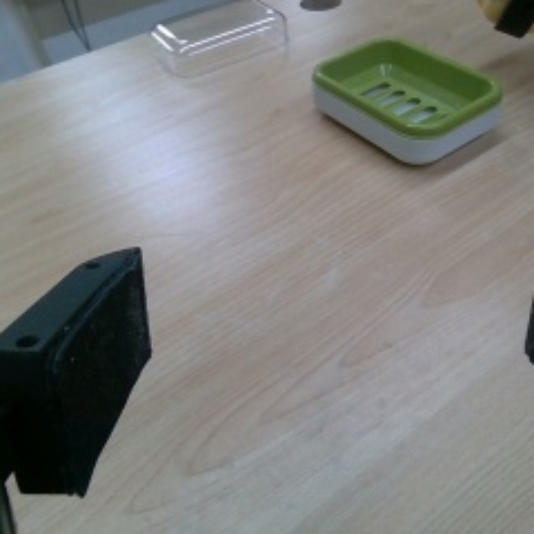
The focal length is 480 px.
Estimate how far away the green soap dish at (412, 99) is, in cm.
38.9
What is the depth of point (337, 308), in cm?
27.9
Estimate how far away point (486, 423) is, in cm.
22.5
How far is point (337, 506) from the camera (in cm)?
20.8
